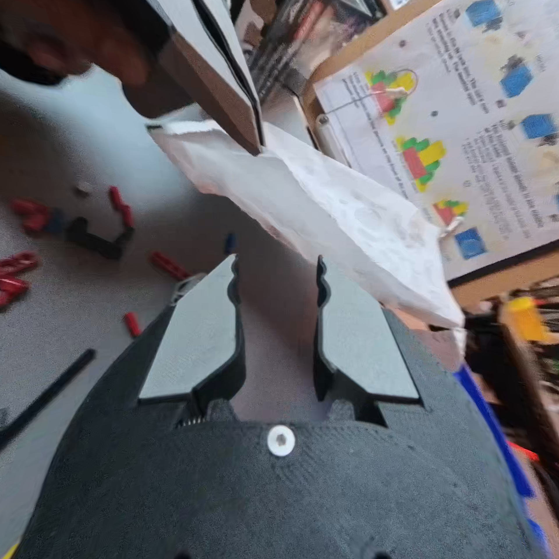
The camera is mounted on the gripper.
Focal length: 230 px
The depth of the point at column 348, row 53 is 278 mm.
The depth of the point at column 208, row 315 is 88 mm.
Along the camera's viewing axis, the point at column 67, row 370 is 124 mm out.
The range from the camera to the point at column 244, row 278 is 224 mm.
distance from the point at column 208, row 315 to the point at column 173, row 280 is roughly 107 mm
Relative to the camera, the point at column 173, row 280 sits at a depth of 179 mm.
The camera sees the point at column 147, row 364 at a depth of 70 mm.
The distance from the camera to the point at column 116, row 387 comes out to 64 mm.
